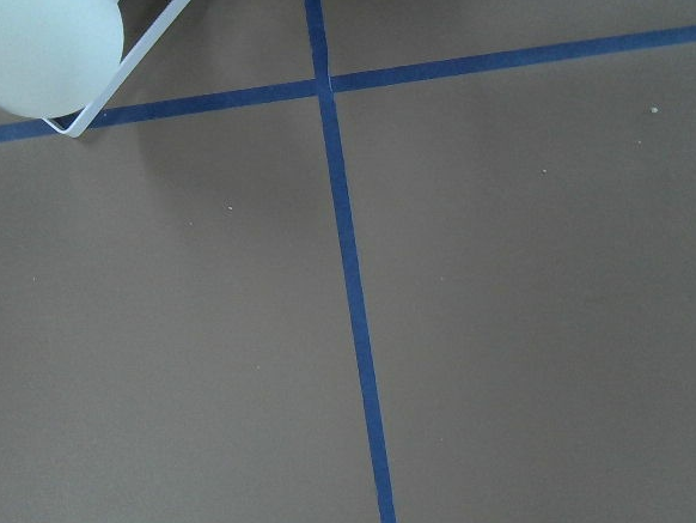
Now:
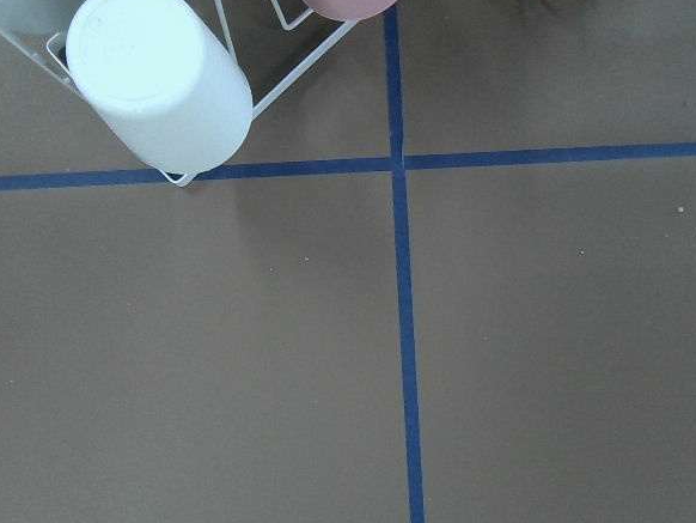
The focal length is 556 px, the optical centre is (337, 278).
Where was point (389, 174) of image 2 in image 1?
[315, 99]
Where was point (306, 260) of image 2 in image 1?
[230, 209]
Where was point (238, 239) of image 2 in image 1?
[149, 193]
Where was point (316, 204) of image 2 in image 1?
[234, 143]
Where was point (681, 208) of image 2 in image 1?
[654, 108]
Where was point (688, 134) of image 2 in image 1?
[659, 20]
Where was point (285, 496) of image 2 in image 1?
[236, 472]
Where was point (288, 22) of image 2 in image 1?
out of view
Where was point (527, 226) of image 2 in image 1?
[481, 146]
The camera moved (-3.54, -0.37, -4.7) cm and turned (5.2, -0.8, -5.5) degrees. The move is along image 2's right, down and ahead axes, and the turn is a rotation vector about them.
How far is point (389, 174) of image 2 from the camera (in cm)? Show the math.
Match in image 1: (315, 99)
Lens distortion: small
Corrected for the turn = (315, 99) rotated by (-5.2, 0.8, 5.5) degrees = (338, 152)
Disparity in x = 338 − 389 = -51 px
Pixels from centre = 338 − 337 = 1 px
Depth = (focal length × move right − pixels from centre × move ahead) / disparity = (556 × (-3.54) − 1 × (-4.7)) / (-51) = (-1968.24 − (-4.7)) / (-51) = -1963.54 / (-51) = 38.5 cm
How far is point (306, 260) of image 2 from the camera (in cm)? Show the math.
Match in image 1: (230, 209)
Lens distortion: small
Corrected for the turn = (230, 209) rotated by (-5.2, 0.8, 5.5) degrees = (243, 250)
Disparity in x = 243 − 306 = -63 px
Pixels from centre = 243 − 337 = -94 px
Depth = (focal length × move right − pixels from centre × move ahead) / disparity = (556 × (-3.54) − (-94) × (-4.7)) / (-63) = (-1968.24 − 441.8) / (-63) = -2410.04 / (-63) = 38.3 cm
